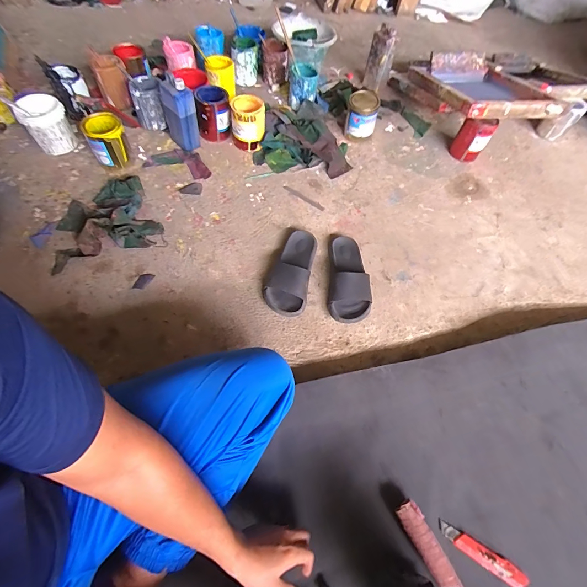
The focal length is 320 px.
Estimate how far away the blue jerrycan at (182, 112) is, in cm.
105.6
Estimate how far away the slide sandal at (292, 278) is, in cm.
89.4
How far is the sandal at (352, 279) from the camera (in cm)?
90.4
